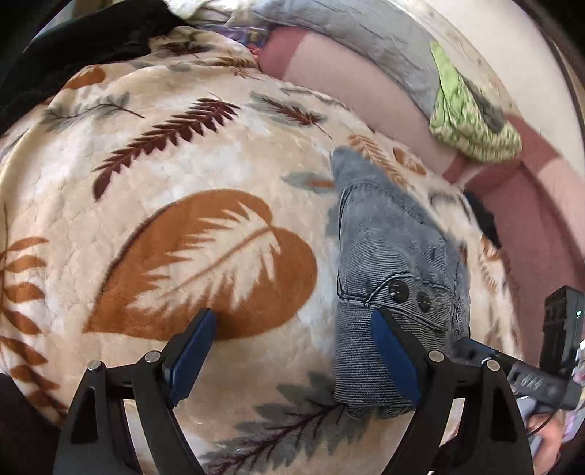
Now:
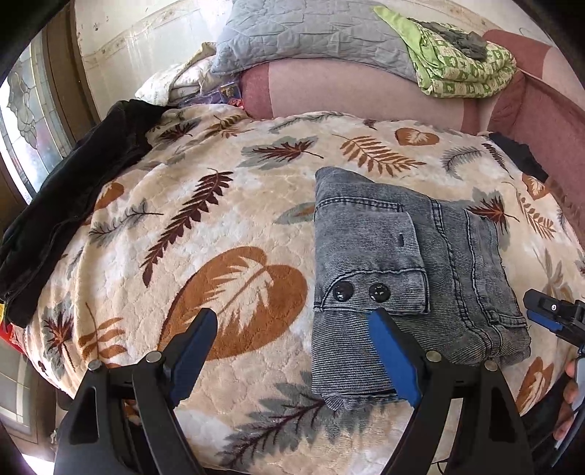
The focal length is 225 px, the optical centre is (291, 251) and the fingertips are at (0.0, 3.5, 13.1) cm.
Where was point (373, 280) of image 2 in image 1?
[419, 287]
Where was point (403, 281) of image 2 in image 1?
[437, 296]
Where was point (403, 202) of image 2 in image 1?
[424, 219]
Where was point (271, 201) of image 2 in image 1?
[279, 155]
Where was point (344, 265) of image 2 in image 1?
[399, 262]
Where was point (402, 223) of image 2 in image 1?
[434, 238]
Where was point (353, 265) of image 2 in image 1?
[406, 266]
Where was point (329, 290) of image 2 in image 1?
[383, 285]
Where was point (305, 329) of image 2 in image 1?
[316, 319]
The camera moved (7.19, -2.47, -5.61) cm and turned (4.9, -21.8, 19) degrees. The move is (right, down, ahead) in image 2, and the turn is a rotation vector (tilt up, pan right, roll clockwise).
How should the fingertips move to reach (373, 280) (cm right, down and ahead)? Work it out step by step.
In image 1: (419, 287)
Lens distortion: too large to triangulate
Depth ~ 14.4 cm
Right of the camera ~ 5.5 cm
Down from the camera ~ 2.0 cm
From the fingertips = (right, down, depth) - fingertips = (5.5, 2.0, 14.4) - (0.0, 3.5, 13.1) = (5.5, -1.5, 1.3) cm
Is that point where the fingertips would close? no
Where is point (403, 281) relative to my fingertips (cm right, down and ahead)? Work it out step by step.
In image 1: (437, 296)
Lens distortion: too large to triangulate
Depth ~ 13.9 cm
Right of the camera ~ 7.6 cm
Down from the camera ~ 2.1 cm
From the fingertips = (right, down, depth) - fingertips = (7.6, 2.1, 13.9) - (0.0, 3.5, 13.1) = (7.6, -1.4, 0.8) cm
Is that point where the fingertips would close? no
